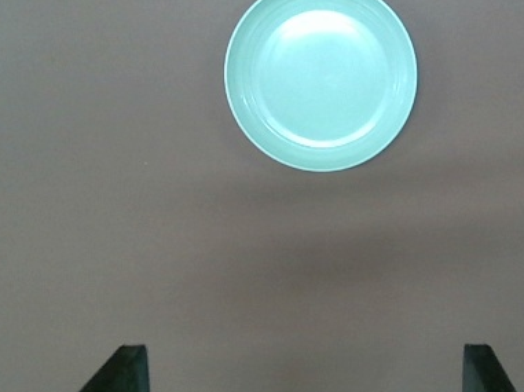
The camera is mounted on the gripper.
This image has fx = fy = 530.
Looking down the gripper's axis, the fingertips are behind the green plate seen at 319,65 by 41 centimeters.
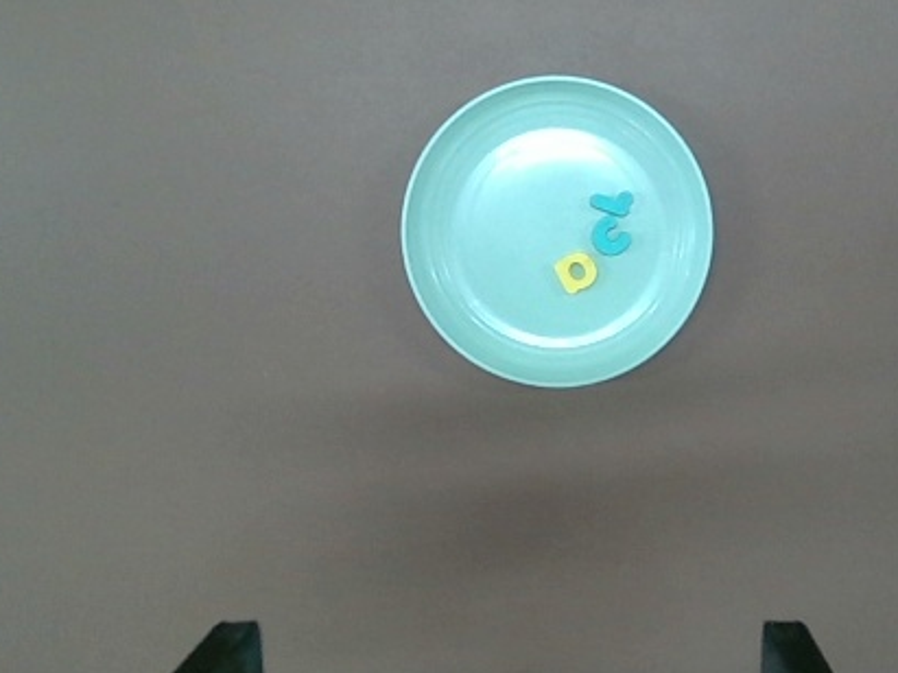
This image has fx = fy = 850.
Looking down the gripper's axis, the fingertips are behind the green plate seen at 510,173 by 40 centimeters.
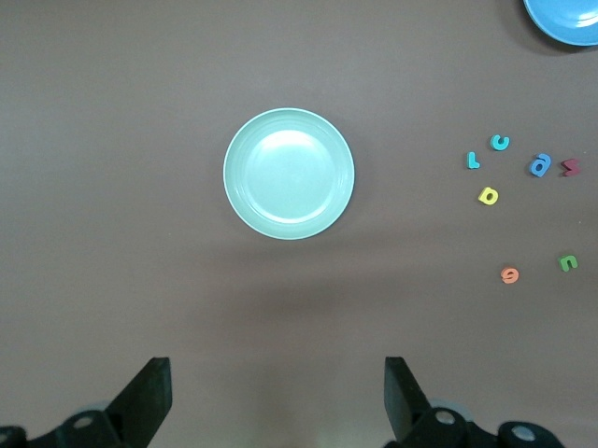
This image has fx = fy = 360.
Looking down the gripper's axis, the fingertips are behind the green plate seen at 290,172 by 41 centimeters.
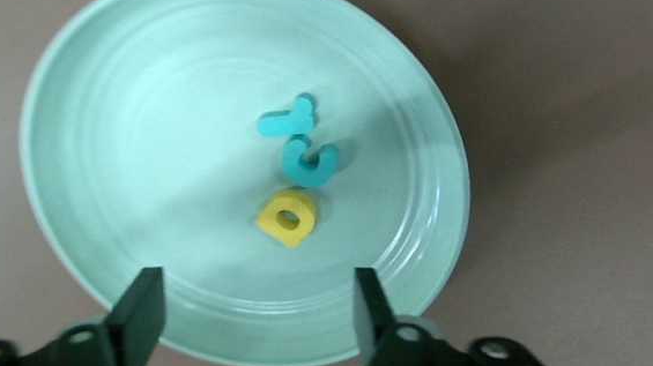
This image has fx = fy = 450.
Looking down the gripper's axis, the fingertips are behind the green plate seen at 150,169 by 6 centimeters.
